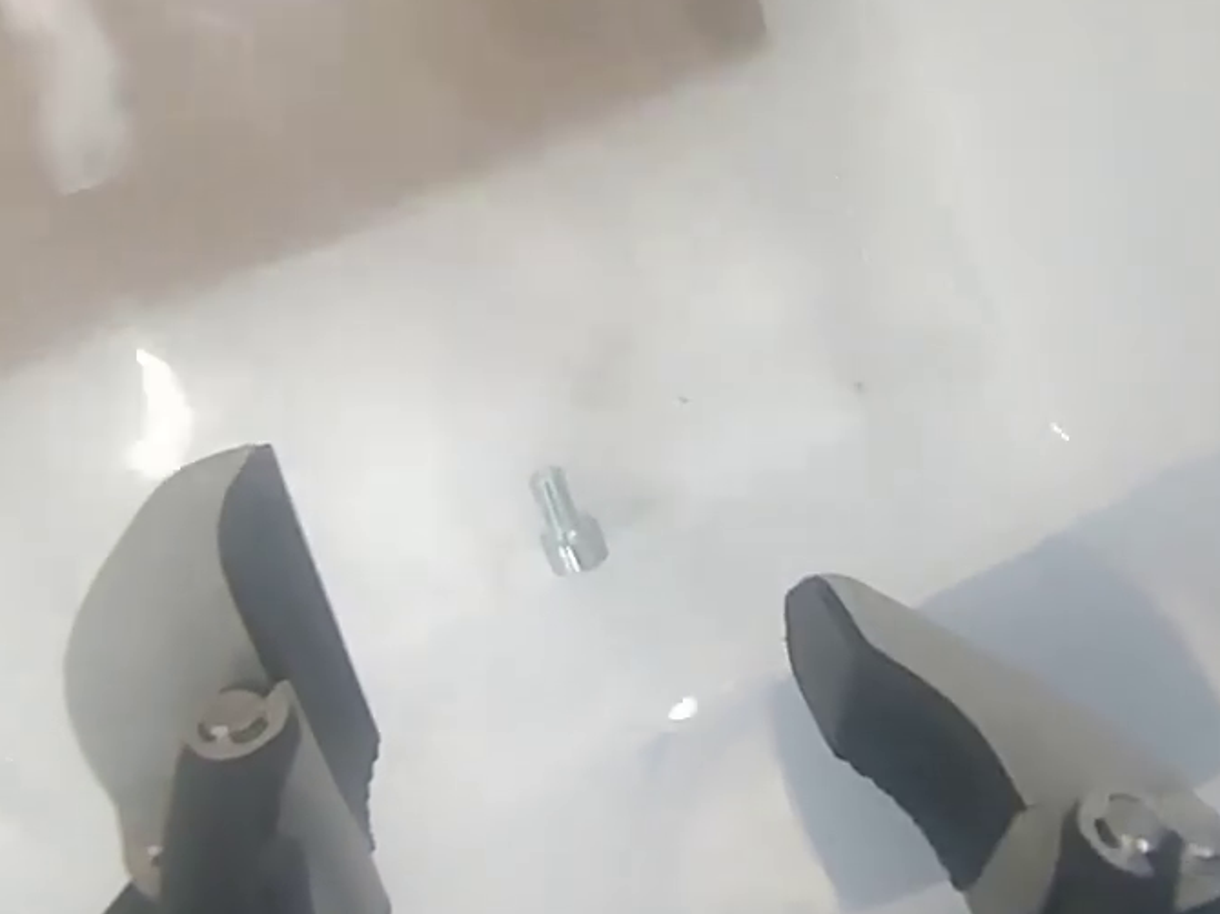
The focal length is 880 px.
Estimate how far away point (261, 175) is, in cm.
15.7
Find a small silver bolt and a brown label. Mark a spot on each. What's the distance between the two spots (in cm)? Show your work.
Small silver bolt: pixel (565, 521), depth ~ 18.3 cm
Brown label: pixel (135, 40), depth ~ 14.8 cm
Gap across the image ~ 11.1 cm
Depth gap = 18.3 - 14.8 = 3.5 cm
Total distance = sqrt(gap across the image**2 + depth gap**2) = sqrt(11.1**2 + 3.5**2) = 11.6 cm
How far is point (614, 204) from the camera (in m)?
0.158
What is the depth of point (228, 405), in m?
0.175
